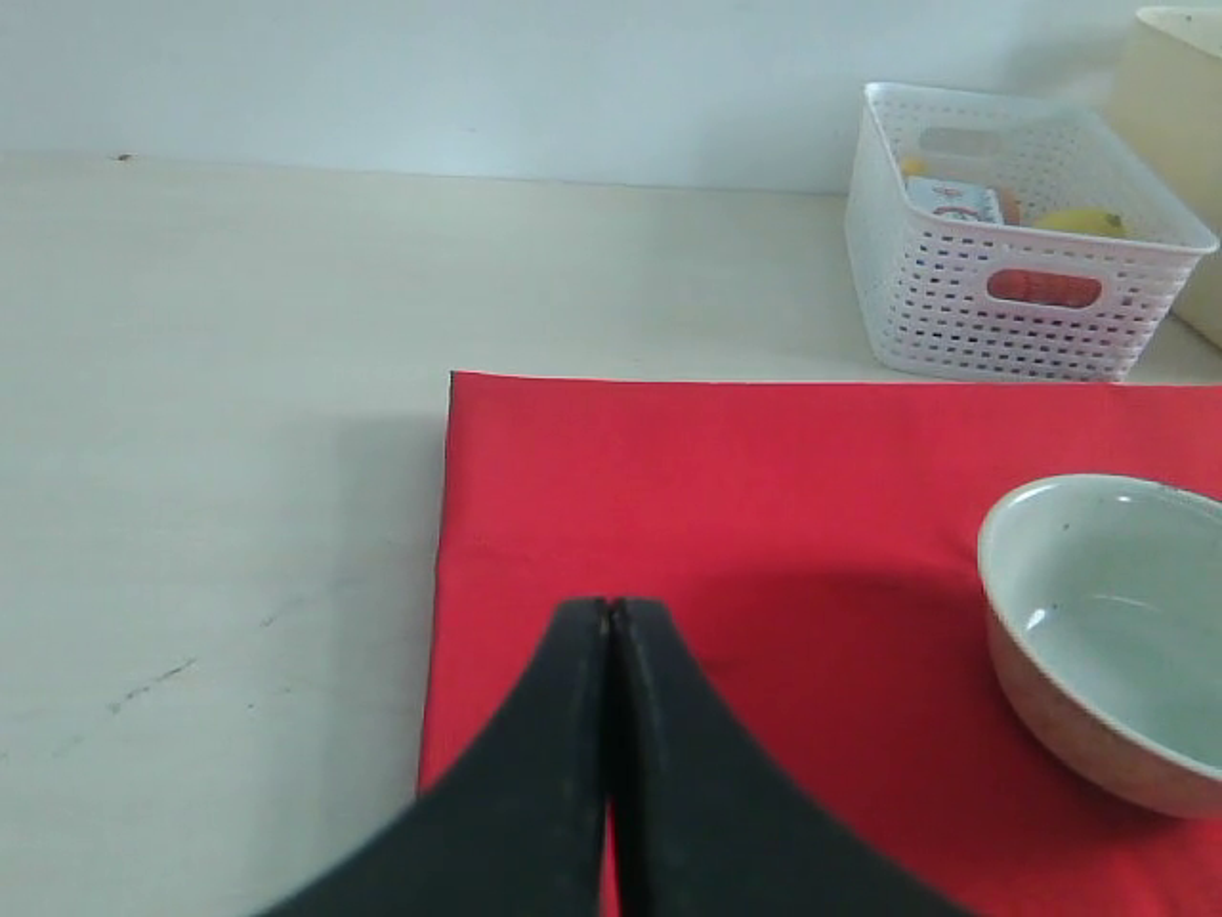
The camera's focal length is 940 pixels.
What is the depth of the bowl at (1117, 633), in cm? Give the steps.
True size ≈ 10.7 cm
Opposite edges: (1099, 474), (1099, 786)
Size in pixels = 786 - 474 = 312 px
Distance from the camera = focal length × true size / size in pixels = 940 × 10.7 / 312 = 32.2 cm
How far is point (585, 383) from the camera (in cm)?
42.3
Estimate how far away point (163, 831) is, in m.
0.269
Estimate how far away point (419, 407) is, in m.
0.437
